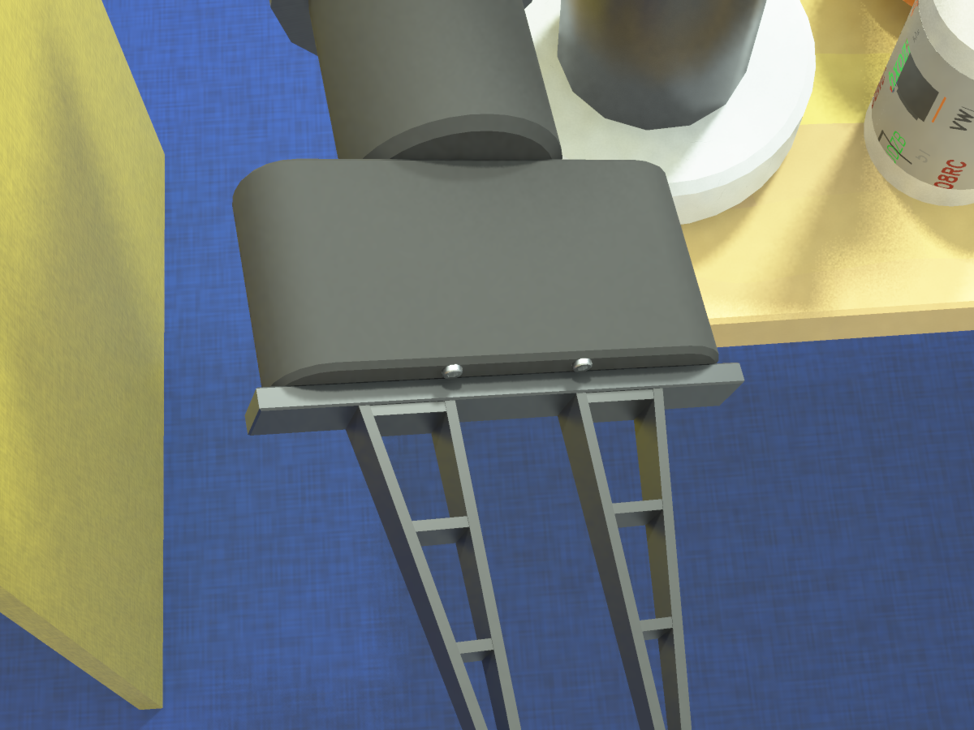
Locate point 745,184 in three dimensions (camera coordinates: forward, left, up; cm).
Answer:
(62.6, -10.4, 7.3)

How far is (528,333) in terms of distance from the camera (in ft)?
1.234

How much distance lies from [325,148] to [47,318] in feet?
1.787

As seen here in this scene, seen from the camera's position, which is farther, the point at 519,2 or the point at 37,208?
the point at 37,208

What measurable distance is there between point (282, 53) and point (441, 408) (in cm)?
127.7

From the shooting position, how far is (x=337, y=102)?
40.5 centimetres

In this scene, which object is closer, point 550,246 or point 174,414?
point 550,246

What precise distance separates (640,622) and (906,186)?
340mm

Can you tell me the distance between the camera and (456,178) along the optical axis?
391mm

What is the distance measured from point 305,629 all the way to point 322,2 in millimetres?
1023

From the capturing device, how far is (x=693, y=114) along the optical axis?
0.612 meters

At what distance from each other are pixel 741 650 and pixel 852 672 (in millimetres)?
98

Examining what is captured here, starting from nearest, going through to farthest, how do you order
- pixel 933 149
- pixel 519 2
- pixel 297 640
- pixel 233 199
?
pixel 233 199 < pixel 519 2 < pixel 933 149 < pixel 297 640

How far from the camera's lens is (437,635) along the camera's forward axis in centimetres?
34.7

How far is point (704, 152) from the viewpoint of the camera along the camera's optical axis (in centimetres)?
61.5

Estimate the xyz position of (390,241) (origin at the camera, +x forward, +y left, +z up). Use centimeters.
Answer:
(37.6, 2.3, 3.0)

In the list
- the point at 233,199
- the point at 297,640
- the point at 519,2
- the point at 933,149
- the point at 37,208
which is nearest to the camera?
the point at 233,199

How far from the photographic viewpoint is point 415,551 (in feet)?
1.152

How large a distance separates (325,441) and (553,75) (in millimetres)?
850

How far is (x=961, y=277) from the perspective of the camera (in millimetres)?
634

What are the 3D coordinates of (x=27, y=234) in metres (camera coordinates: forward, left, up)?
(1.016, 0.301, 0.085)

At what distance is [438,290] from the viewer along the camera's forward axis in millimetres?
373
